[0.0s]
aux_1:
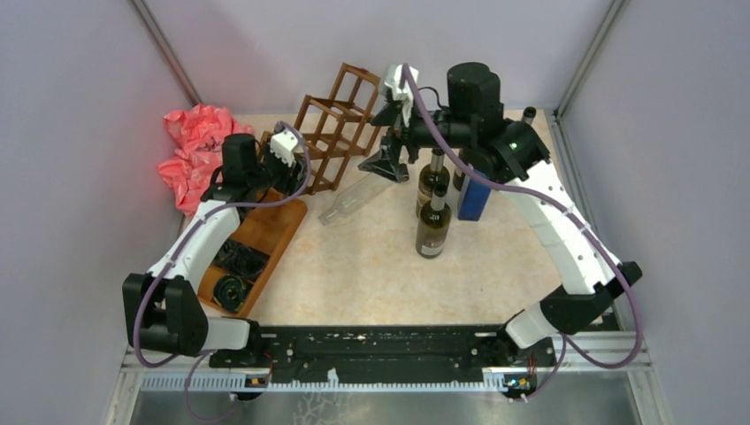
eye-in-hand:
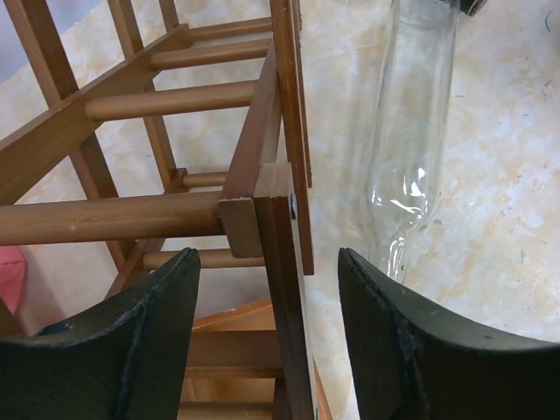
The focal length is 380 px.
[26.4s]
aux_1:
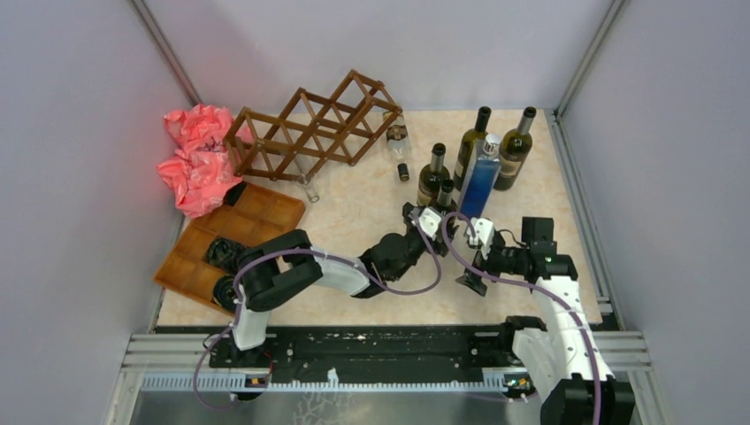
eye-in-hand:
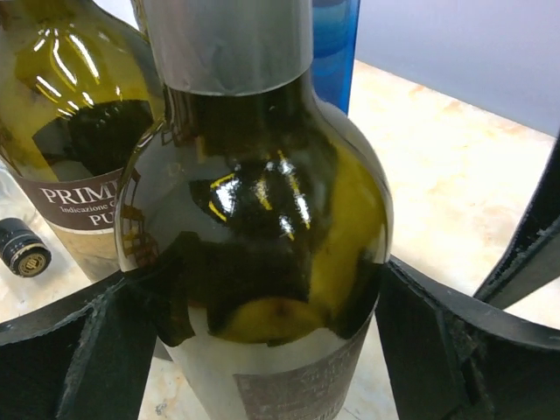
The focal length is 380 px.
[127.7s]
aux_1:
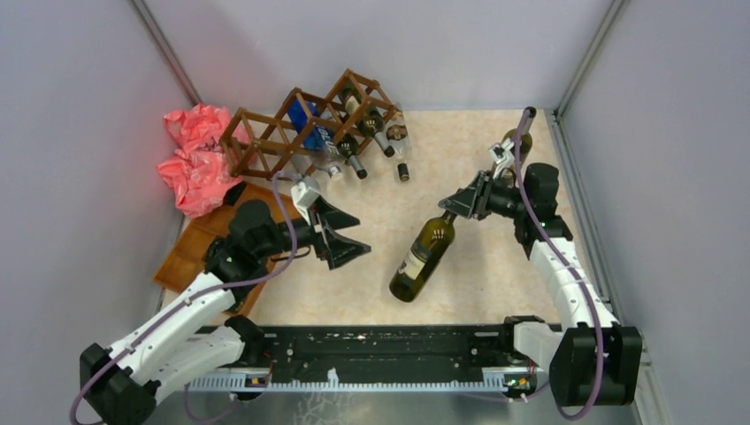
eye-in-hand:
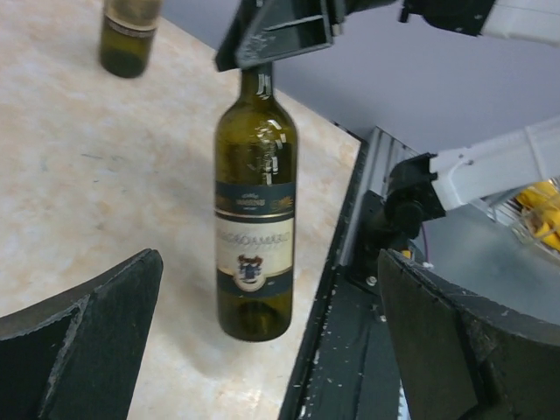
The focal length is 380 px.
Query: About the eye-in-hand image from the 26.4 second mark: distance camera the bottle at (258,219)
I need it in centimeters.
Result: Approximately 8.2 cm
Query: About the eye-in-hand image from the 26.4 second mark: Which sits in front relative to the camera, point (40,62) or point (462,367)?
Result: Point (462,367)
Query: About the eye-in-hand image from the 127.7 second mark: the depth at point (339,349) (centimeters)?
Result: Approximately 45.8 cm
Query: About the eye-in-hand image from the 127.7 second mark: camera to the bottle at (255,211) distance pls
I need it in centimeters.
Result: Approximately 31.1 cm
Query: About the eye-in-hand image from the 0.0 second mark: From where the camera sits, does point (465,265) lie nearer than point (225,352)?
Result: No
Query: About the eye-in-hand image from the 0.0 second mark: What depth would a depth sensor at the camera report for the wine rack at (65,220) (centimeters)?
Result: Approximately 10.1 cm
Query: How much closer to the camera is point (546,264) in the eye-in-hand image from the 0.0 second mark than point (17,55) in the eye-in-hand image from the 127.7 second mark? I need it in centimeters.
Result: 19.9 cm
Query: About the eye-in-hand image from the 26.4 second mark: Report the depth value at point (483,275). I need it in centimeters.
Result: Approximately 29.6 cm
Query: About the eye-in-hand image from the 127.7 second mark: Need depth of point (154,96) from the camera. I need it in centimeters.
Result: Approximately 57.2 cm
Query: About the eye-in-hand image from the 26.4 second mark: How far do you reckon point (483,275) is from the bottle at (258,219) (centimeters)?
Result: Approximately 27.2 cm
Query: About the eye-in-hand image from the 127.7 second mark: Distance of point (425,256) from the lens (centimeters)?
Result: Approximately 62.7 cm
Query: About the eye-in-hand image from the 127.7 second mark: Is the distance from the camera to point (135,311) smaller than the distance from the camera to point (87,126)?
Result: Yes
